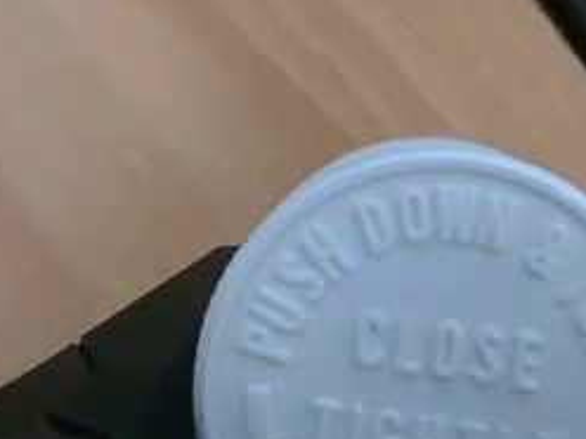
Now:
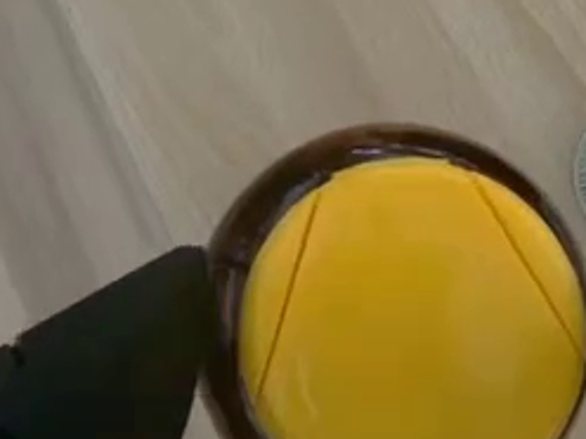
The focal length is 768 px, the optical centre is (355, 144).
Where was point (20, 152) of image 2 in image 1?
out of view
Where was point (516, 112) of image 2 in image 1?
[158, 117]
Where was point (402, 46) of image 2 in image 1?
out of view
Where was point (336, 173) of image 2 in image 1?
moved
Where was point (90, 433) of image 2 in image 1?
on the gripper
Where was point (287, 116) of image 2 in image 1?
out of view
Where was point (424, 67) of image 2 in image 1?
[7, 76]
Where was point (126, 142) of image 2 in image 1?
out of view
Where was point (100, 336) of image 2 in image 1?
on the gripper
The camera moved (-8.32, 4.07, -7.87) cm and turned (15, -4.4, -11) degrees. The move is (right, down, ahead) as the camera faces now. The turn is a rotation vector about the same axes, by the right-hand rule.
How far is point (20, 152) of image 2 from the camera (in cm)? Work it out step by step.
In image 1: out of view, so can't triangulate
Estimated depth ≈ 28.4 cm
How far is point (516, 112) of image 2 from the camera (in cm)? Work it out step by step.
In image 1: (158, 117)
Lens distortion: small
Corrected for the turn = (158, 117) rotated by (-15, 4.4, 11) degrees = (206, 287)
Shift in x = 206 − 516 = -310 px
Pixels from centre = 206 − 355 = -149 px
Depth = (focal length × move right − pixels from centre × move ahead) ÷ shift = (768 × (-8.32) − (-149) × (-7.87)) ÷ (-310) = (-6389.76 − 1172.63) ÷ (-310) = -7562.39 ÷ (-310) = 24.4 cm
